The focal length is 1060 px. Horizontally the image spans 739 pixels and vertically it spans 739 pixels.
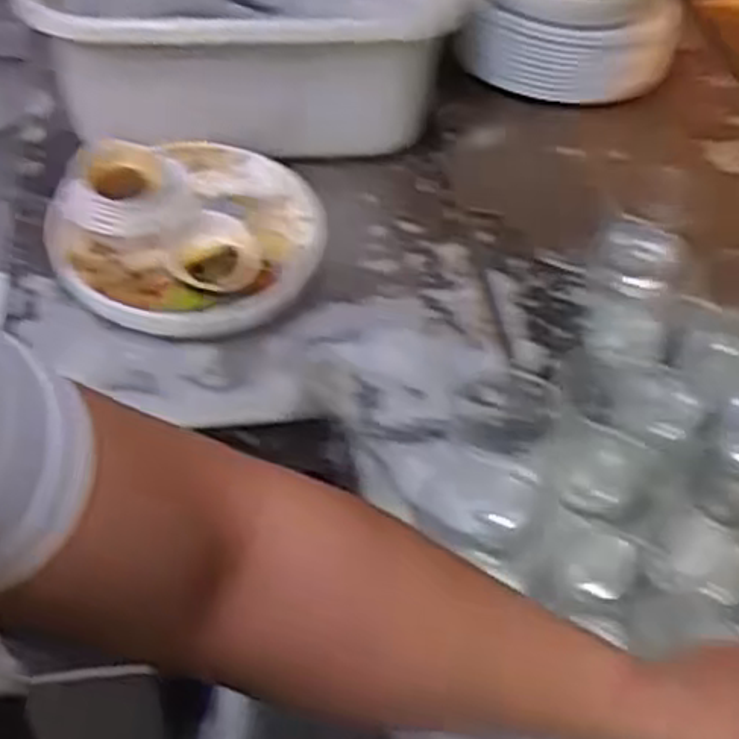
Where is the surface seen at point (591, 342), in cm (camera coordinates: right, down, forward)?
(18.5, -2.3, 87.7)

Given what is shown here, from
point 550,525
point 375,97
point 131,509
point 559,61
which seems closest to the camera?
point 131,509

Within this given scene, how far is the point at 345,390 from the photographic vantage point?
849mm

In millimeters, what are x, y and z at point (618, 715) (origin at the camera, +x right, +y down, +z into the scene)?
(114, 158, 492)

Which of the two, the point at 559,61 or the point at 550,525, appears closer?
the point at 550,525

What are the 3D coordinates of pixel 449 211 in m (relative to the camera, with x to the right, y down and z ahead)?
(0.077, -0.152, 1.006)

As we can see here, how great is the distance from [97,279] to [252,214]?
148 mm

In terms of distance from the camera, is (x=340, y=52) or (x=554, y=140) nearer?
(x=340, y=52)

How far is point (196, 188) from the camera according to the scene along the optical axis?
97.0 centimetres

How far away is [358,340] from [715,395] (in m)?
0.287

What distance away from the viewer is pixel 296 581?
44.2 cm

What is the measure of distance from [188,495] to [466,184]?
0.673 meters

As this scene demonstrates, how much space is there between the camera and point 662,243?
35.52 inches

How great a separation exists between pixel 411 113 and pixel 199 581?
0.684 metres

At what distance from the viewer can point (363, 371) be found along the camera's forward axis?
861 mm

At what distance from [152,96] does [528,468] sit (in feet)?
1.635

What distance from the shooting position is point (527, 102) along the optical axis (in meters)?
1.085

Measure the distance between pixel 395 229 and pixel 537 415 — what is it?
25.3cm

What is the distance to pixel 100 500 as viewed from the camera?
16.09 inches

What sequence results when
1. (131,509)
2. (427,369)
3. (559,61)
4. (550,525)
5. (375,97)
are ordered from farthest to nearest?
(559,61), (375,97), (427,369), (550,525), (131,509)

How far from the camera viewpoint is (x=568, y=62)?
1049mm

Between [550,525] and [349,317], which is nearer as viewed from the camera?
[550,525]

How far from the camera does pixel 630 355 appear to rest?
86.2 cm
